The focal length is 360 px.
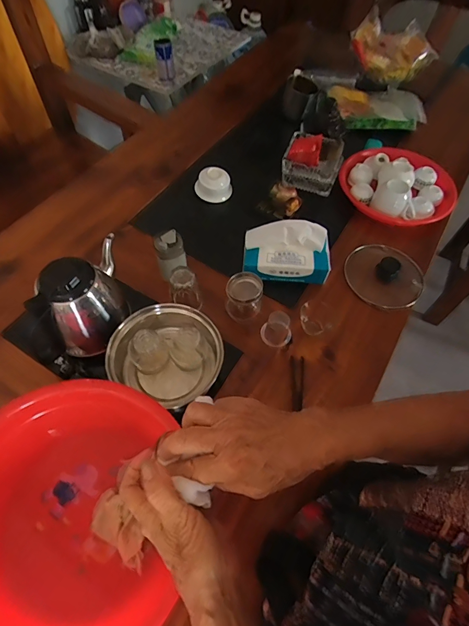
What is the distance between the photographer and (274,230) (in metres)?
0.650

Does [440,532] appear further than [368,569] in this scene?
No

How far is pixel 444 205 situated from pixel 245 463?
2.590 feet

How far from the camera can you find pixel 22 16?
1137 mm

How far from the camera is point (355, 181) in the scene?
0.824 m

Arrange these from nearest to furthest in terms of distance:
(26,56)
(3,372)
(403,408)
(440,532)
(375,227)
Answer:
(440,532) → (403,408) → (3,372) → (375,227) → (26,56)

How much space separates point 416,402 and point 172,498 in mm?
231

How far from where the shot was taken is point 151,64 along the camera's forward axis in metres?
1.386

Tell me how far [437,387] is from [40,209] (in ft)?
4.849

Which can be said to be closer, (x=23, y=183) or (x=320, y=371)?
(x=320, y=371)

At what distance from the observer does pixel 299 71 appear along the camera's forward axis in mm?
1025

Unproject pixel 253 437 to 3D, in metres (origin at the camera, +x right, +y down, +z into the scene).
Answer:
(0.016, 0.103, 0.303)

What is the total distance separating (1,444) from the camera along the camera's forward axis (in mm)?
488

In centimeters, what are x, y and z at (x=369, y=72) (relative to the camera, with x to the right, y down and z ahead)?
(36.6, -65.2, 98.4)

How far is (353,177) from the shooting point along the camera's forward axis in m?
0.824

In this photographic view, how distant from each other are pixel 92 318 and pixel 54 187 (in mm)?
1131

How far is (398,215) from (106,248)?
1.913ft

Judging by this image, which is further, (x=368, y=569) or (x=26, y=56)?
(x=26, y=56)

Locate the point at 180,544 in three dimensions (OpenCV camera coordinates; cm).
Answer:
(-4.1, 17.5, 27.4)

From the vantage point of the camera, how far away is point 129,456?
0.518m

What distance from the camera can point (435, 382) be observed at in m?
1.433

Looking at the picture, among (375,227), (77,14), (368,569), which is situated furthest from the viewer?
(77,14)

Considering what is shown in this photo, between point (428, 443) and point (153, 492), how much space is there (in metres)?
0.236
